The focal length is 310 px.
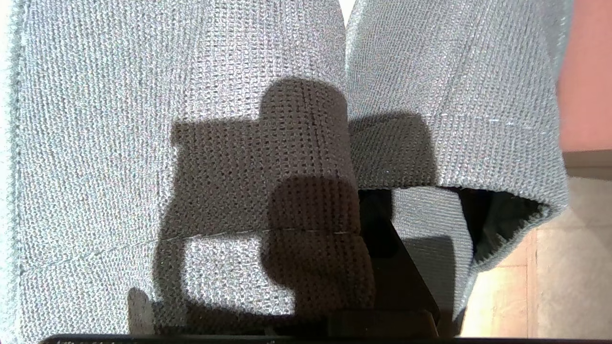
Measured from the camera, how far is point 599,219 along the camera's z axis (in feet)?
1.895

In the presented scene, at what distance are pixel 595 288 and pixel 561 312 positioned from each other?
8.1 centimetres

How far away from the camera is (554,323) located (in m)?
0.569

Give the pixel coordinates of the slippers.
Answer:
[191, 120]

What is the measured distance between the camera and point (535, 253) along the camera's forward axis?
1.869 feet

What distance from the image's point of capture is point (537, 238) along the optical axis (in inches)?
22.46

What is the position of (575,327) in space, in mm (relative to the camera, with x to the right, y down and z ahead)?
(495, 287, 570)

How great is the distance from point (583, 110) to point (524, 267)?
29.0cm

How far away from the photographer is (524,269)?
569 millimetres

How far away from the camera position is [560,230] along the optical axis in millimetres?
574

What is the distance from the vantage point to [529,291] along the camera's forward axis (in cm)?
56.9

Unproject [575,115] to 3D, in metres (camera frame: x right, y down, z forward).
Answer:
(0.424, -0.090, 0.486)

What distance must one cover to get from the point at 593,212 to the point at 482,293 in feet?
0.846

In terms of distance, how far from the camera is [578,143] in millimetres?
479
